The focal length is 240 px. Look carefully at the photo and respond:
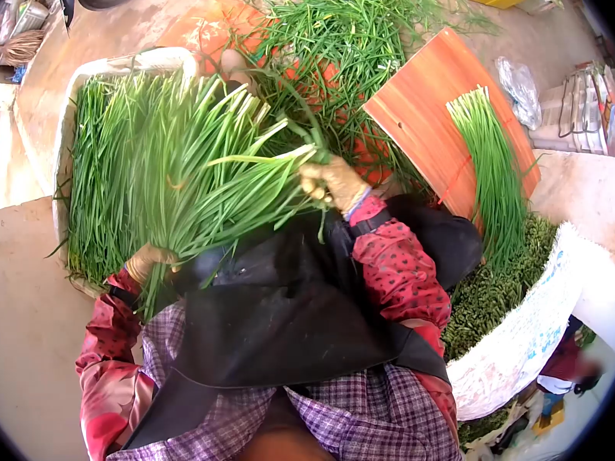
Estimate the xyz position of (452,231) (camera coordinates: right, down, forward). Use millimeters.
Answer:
(274, 6, 386)

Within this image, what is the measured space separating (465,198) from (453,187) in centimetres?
5.3

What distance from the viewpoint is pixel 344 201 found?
0.369m

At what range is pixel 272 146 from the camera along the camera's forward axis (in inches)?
27.06

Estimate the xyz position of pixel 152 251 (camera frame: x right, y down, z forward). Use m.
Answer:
(-0.266, 0.041, 0.345)

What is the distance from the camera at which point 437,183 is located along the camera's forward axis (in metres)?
0.472

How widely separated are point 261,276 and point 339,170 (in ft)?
0.687

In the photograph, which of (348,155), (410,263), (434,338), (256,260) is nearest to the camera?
(434,338)

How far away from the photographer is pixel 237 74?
22.46 inches

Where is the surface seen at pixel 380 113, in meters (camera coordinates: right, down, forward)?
(0.154, -0.239, 0.428)

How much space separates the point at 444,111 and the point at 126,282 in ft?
2.427

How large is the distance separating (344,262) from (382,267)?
0.442 ft

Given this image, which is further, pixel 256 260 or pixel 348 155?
pixel 348 155

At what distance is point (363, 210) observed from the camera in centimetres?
35.8

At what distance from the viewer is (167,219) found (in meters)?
0.346

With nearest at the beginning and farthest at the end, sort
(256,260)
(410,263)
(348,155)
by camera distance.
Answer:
1. (410,263)
2. (256,260)
3. (348,155)

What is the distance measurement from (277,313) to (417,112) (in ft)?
1.551

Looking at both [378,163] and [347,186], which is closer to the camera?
[347,186]

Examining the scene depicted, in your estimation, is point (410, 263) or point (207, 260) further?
point (207, 260)

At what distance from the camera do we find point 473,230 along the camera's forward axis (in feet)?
1.186

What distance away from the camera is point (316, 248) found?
1.564ft

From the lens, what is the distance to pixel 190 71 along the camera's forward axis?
0.329m

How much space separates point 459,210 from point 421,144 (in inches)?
7.57
